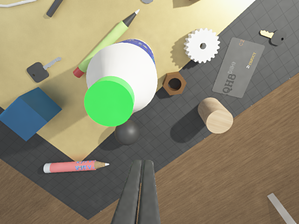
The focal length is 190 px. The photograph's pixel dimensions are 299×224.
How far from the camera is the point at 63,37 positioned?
287 mm

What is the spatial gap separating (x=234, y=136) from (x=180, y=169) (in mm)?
383

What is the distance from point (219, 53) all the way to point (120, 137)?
0.663 ft

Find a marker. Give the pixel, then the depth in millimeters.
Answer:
(105, 43), 277 millimeters

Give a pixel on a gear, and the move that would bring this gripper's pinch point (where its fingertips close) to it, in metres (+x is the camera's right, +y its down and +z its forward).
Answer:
[206, 46], offset (0.083, -0.120, 0.162)

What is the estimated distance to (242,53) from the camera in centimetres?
29.4

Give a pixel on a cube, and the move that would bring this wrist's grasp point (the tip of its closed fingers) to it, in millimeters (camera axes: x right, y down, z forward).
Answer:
[29, 113], offset (-168, -27, 171)

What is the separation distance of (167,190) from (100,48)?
121.1 centimetres

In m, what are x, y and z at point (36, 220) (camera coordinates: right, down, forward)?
(-0.825, 0.794, 1.409)

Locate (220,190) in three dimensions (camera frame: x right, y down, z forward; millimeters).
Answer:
(479, 530, 1297)

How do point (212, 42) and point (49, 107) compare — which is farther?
point (49, 107)

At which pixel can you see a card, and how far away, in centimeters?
(237, 67), 30.3 centimeters

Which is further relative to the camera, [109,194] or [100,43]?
[109,194]

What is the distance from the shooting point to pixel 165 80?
29.4 centimetres

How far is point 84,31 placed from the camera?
0.283m

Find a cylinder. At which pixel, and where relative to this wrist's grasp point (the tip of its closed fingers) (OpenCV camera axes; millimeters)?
[214,115], offset (98, -23, 169)

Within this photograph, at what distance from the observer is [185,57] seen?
298 millimetres

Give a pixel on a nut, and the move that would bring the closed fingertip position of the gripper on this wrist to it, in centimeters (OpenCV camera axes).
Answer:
(176,89), offset (4.7, -6.5, 19.9)

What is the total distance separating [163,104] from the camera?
328 millimetres

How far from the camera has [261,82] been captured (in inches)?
12.31

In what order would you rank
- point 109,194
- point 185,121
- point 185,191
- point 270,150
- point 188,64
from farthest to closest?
point 185,191, point 270,150, point 109,194, point 185,121, point 188,64

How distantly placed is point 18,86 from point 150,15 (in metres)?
0.240

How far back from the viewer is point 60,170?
14.16 inches
